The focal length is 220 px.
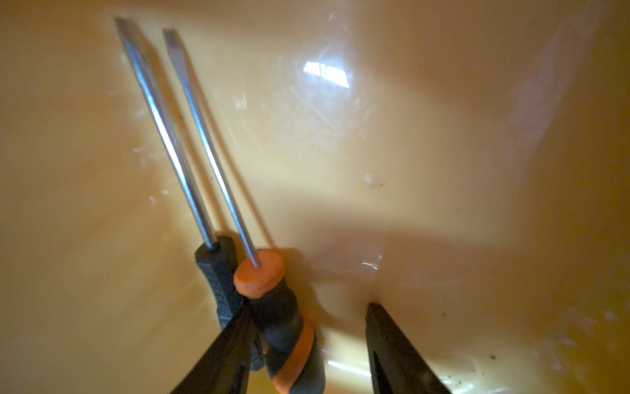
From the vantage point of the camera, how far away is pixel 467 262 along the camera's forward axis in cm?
7.4

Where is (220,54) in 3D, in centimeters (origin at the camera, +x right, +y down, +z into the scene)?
(-2.6, -3.7, 6.4)

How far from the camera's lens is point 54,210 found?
6.2 centimetres

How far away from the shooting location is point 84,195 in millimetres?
67

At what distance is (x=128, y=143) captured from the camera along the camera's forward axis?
7.5cm

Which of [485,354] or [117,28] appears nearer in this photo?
[117,28]

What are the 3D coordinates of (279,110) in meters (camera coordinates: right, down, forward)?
(-0.009, -0.023, 0.067)

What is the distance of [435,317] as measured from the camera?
88 mm

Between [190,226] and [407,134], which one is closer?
[407,134]

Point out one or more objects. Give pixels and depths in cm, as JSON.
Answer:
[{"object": "box", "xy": [425, 143], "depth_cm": 6.3}, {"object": "dark handle", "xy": [219, 269], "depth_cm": 9.0}, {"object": "orange-and-black screwdriver", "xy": [283, 327], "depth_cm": 8.9}]

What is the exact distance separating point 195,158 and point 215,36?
38mm

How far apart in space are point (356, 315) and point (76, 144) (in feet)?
0.364

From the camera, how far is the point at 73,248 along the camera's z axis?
67mm

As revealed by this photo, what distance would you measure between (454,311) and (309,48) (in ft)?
0.324

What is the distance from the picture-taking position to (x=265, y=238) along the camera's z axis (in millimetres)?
91

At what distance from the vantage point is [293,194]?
0.259ft

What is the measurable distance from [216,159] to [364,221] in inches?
2.19
